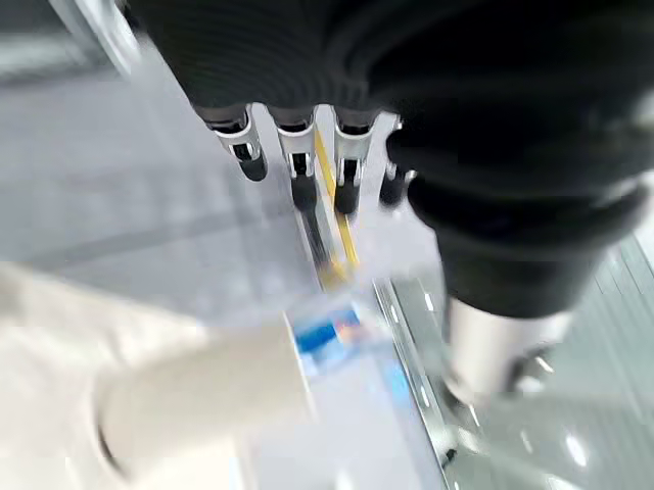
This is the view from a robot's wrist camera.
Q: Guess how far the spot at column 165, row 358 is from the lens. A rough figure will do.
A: 9in
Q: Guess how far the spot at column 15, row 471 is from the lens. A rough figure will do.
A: 5in
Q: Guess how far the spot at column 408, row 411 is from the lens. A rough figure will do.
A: 21in
